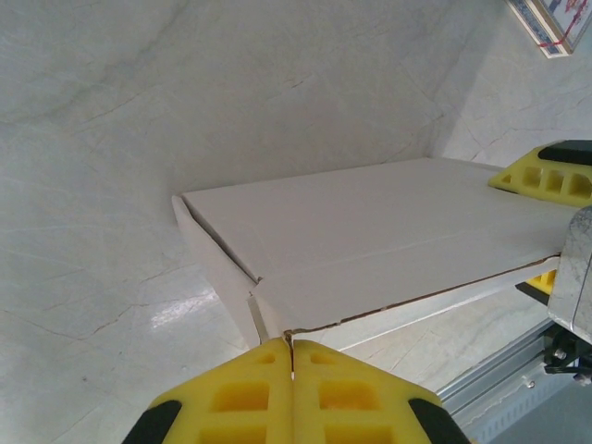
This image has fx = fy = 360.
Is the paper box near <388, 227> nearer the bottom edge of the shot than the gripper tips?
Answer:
No
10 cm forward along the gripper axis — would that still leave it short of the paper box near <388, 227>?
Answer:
No
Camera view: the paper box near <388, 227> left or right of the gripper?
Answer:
Right
